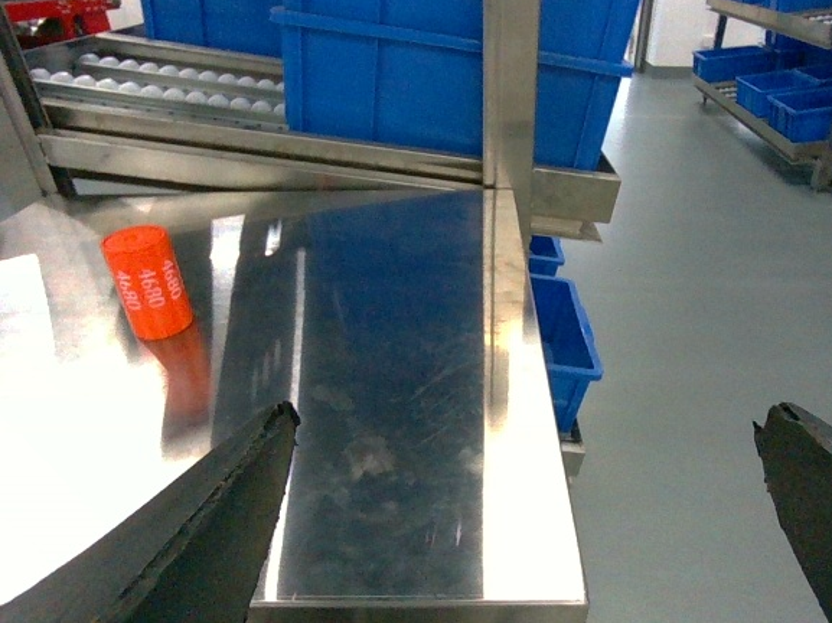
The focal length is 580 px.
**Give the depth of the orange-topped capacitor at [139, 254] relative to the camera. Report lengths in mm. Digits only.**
431

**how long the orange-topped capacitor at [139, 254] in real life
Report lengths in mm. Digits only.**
91

